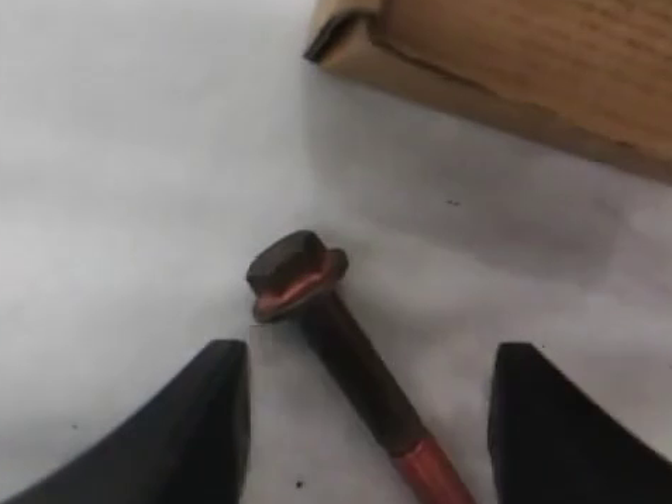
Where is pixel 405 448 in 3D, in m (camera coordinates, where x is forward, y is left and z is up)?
(0.141, -0.014, -0.039)

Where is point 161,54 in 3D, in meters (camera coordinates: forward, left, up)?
(0.134, 0.034, 0.038)

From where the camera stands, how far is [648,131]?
0.504ft

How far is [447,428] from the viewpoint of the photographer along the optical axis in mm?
151

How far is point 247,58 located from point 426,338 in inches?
2.70

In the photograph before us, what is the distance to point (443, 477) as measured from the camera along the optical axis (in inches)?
5.64

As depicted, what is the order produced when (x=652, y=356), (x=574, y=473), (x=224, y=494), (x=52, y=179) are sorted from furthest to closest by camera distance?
(x=652, y=356) → (x=52, y=179) → (x=224, y=494) → (x=574, y=473)

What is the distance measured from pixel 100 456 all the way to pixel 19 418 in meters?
0.06

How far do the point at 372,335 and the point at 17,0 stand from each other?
0.09 m

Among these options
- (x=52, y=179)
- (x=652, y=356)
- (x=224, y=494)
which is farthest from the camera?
(x=652, y=356)

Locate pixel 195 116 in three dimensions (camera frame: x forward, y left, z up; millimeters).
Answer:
(136, 27, 27)

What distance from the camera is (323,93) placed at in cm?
14.0

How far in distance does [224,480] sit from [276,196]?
57 mm

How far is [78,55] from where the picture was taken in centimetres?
13.1

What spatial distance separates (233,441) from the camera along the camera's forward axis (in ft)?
0.36

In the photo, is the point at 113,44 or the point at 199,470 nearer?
the point at 199,470

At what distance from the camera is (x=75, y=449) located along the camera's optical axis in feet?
0.45

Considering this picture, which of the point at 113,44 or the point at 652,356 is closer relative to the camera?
the point at 113,44

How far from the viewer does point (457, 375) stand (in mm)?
150

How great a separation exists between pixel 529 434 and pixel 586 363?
6.3 centimetres

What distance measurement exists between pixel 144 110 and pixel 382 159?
0.158ft

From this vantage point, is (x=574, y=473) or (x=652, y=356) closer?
(x=574, y=473)

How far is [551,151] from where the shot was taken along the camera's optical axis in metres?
0.15
